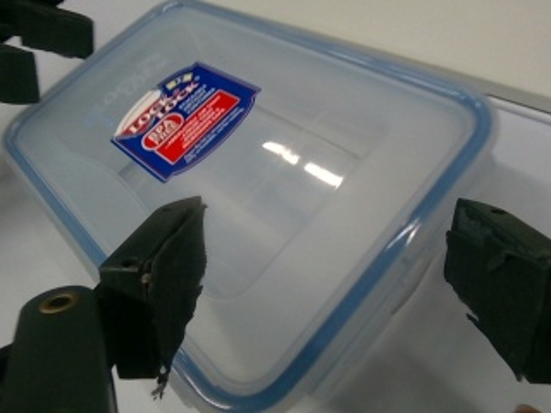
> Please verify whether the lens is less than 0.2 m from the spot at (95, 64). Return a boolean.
False
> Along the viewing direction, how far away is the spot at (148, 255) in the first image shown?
0.071 m.
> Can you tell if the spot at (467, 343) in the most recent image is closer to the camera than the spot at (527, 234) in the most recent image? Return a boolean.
False
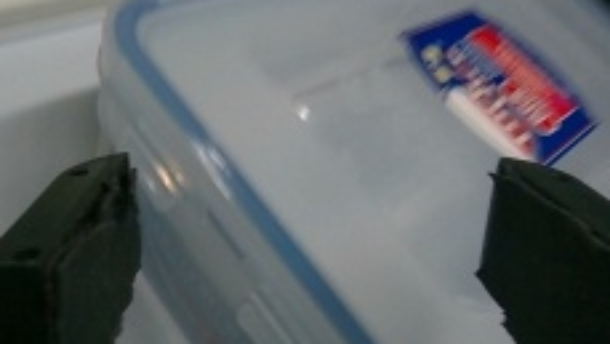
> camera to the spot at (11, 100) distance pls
0.179 m.
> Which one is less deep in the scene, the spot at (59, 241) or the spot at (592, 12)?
The spot at (59, 241).
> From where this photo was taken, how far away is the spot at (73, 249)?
0.070 m.
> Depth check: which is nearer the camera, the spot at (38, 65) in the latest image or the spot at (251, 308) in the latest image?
The spot at (251, 308) in the latest image.
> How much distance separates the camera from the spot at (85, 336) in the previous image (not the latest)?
0.058 m.
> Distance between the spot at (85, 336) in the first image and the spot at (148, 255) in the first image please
0.018 m.
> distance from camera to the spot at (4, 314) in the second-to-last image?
0.216 m.
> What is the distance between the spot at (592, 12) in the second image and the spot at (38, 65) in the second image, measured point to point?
0.212 m.
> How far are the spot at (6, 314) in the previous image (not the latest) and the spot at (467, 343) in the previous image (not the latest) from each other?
0.238 m.
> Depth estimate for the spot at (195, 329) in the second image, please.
0.147 m.
